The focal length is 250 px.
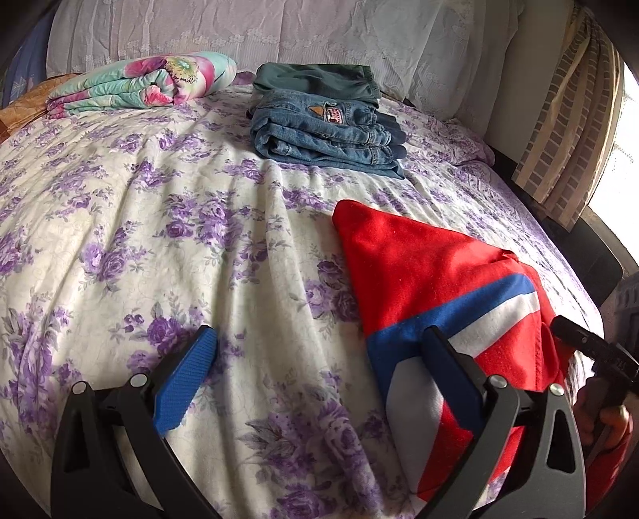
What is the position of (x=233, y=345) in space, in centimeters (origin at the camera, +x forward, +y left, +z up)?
(10.0, 3.7, -3.7)

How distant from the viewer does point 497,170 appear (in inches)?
27.62

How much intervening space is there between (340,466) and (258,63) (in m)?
0.937

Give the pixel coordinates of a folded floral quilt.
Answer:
[139, 83]

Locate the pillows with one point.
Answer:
[279,36]

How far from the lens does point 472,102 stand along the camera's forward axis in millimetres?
701

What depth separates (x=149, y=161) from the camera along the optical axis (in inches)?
7.31

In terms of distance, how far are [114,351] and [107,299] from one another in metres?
0.031

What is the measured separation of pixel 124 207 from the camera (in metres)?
0.136

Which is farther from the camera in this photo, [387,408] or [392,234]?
[392,234]

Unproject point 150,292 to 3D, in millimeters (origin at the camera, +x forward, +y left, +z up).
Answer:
(105, 85, -15)

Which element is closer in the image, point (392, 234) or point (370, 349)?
point (370, 349)

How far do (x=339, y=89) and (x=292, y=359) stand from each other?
0.464 meters

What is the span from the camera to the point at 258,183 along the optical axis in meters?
0.214

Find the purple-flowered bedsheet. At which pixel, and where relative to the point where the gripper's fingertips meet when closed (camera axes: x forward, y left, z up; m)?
(159, 239), offset (0.001, 0.099, 0.049)

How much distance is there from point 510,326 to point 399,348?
7.1 centimetres

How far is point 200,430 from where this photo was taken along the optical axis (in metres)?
0.068

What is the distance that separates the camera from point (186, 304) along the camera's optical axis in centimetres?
10.9

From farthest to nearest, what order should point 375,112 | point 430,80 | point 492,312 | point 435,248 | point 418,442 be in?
1. point 430,80
2. point 375,112
3. point 435,248
4. point 492,312
5. point 418,442

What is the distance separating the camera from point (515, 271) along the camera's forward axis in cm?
14.0
